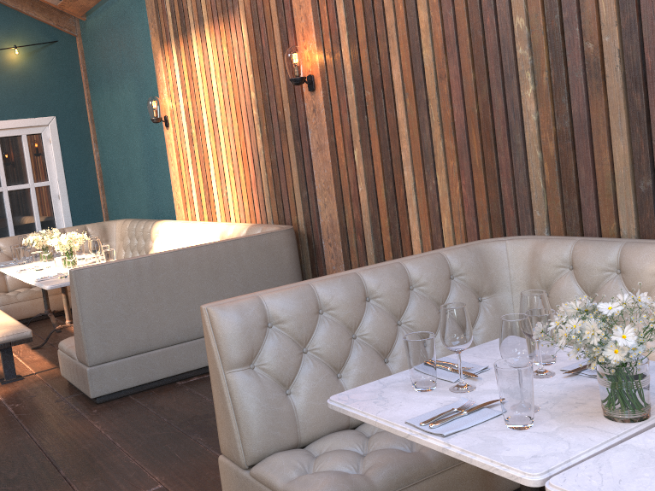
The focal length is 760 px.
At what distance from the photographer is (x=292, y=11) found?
17.2 ft

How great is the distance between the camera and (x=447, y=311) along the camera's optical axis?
213 centimetres

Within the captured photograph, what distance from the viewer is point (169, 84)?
7.24 m

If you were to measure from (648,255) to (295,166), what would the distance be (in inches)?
118

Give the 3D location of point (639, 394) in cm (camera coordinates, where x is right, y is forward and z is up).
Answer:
(73, 180, -35)

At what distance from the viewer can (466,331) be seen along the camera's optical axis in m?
2.13

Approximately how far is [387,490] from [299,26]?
140 inches

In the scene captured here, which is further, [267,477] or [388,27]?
[388,27]

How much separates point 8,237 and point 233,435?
6.15 m

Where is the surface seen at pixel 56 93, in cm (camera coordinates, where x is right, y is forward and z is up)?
(-345, 948, 194)

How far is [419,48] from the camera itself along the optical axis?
4.19 meters

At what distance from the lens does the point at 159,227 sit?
762 centimetres

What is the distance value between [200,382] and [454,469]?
252cm

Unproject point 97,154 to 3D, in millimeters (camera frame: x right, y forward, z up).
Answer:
(-2995, 9722, 1189)

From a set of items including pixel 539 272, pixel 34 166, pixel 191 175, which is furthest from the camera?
pixel 34 166

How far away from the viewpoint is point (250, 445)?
2812 millimetres

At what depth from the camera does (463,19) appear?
388 cm

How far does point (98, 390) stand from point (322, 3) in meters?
2.84

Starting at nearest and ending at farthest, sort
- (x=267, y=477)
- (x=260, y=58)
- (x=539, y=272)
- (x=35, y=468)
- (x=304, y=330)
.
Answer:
(x=267, y=477) < (x=304, y=330) < (x=539, y=272) < (x=35, y=468) < (x=260, y=58)

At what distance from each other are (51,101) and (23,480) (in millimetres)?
6820

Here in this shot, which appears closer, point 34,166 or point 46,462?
point 46,462

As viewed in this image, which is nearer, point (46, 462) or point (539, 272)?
point (539, 272)

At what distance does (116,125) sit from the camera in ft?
29.4
